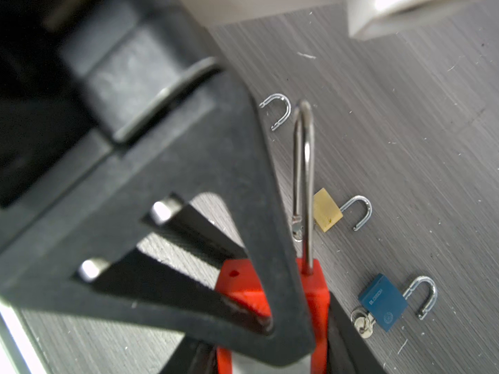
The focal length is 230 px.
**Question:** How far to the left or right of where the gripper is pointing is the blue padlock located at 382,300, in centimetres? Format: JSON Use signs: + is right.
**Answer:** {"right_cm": 11.0}

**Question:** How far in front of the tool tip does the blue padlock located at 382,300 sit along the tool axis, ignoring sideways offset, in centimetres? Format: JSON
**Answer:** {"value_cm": 8.7}

